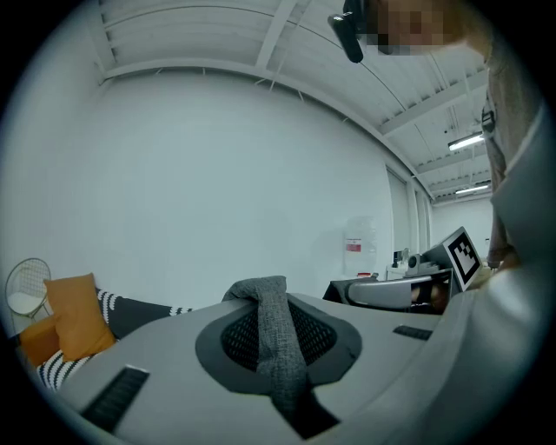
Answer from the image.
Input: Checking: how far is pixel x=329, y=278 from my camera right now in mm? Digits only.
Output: 1058
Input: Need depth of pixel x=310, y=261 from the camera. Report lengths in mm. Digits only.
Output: 1003
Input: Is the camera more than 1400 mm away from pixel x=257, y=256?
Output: No
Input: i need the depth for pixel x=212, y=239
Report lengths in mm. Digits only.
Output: 766
